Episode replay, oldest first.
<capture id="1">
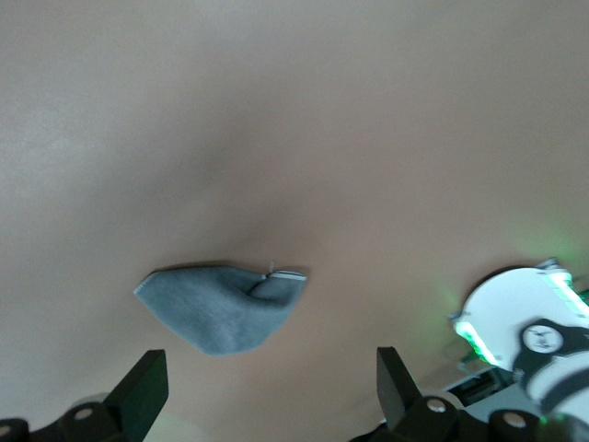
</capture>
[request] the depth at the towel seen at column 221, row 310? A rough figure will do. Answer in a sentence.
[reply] The camera is separated from the towel seen at column 221, row 310 by 48 centimetres.
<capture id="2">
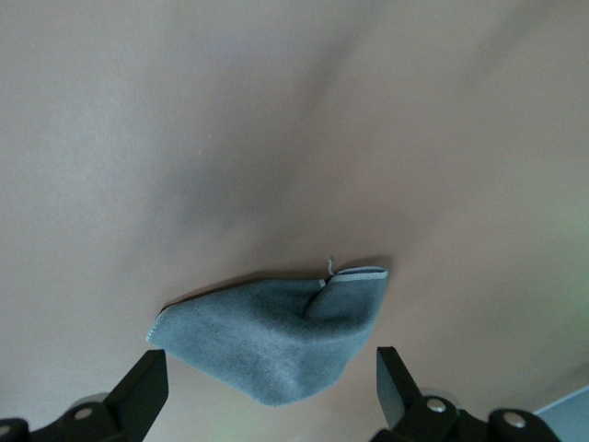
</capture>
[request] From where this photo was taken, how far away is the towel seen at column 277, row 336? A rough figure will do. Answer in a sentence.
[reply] The estimated depth of the towel seen at column 277, row 336 from the camera is 31 centimetres.
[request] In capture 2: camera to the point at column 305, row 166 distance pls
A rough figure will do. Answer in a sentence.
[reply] The range from the camera to the point at column 305, row 166 is 26 centimetres.
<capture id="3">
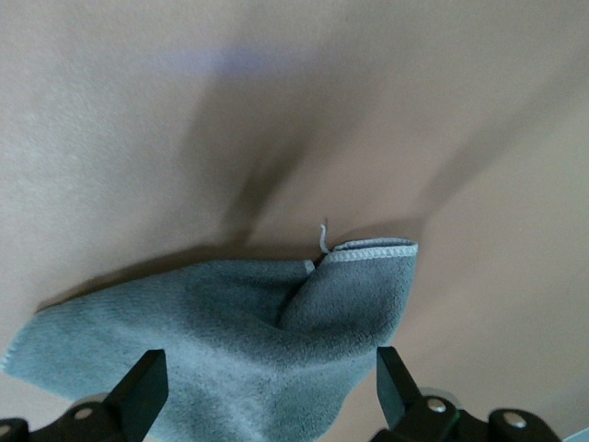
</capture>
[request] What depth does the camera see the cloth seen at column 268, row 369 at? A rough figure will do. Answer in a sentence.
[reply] The cloth seen at column 268, row 369 lies at roughly 17 centimetres from the camera.
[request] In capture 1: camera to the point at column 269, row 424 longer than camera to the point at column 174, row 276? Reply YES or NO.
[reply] YES
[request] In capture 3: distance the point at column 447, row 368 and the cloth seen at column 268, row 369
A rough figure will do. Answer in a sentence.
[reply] The distance from the point at column 447, row 368 to the cloth seen at column 268, row 369 is 19 centimetres.
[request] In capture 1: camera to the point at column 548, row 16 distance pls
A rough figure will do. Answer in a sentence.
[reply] In camera coordinates, the point at column 548, row 16 has a depth of 36 centimetres.
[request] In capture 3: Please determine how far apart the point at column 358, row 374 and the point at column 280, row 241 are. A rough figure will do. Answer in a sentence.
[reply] The point at column 358, row 374 and the point at column 280, row 241 sit about 9 centimetres from each other.
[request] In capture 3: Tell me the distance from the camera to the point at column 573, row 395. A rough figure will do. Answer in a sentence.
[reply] The point at column 573, row 395 sits 37 centimetres from the camera.
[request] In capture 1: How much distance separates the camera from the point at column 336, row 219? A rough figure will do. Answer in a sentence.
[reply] The range from the camera to the point at column 336, row 219 is 47 centimetres.
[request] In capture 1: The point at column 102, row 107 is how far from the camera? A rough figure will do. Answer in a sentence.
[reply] The camera's distance to the point at column 102, row 107 comes out to 36 centimetres.
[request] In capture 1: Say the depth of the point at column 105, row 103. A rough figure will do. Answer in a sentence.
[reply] The point at column 105, row 103 sits 36 centimetres from the camera.
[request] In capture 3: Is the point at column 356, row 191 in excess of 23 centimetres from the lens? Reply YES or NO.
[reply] NO
